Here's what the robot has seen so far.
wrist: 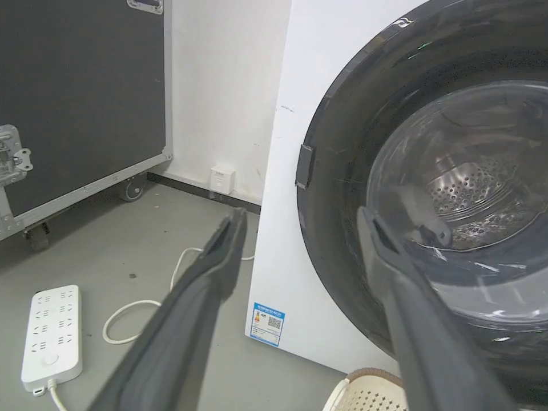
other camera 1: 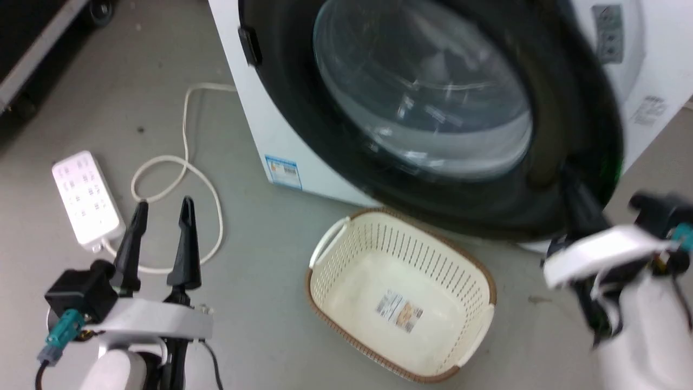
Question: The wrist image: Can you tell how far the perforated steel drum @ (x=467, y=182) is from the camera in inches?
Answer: 15

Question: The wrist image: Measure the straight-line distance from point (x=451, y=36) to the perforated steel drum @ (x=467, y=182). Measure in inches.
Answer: 8

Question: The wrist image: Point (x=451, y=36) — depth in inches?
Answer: 10

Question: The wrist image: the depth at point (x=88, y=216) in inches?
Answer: 41

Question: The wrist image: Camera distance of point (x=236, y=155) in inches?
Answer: 44

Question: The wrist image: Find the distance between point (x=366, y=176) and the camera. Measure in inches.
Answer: 16

